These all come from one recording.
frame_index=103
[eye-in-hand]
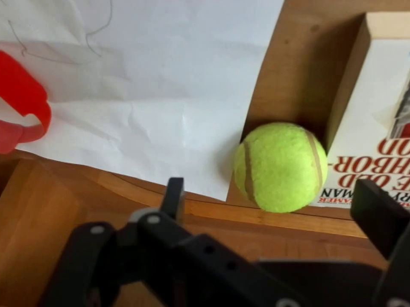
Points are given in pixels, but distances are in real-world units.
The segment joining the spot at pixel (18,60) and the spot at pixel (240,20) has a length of 14.2 cm.
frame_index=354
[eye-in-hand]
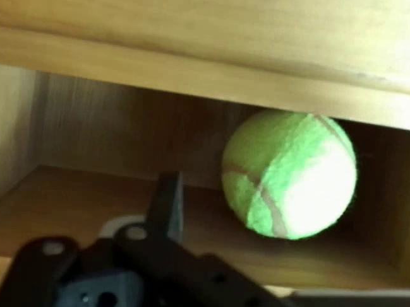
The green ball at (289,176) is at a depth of 20.1 cm.
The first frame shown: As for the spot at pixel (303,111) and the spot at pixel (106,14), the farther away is the spot at pixel (303,111).
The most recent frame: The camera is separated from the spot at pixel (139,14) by 14.0 cm.
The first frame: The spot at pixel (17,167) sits 30.8 cm from the camera.
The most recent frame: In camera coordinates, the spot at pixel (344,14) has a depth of 14.6 cm.
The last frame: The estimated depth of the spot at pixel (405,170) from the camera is 22.7 cm.
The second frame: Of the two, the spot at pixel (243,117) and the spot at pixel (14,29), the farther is the spot at pixel (243,117).
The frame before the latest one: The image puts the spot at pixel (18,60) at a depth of 20.0 cm.
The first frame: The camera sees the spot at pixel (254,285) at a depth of 7.5 cm.
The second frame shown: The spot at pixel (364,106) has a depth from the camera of 17.1 cm.
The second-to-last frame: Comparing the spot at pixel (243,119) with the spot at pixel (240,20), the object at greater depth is the spot at pixel (243,119).
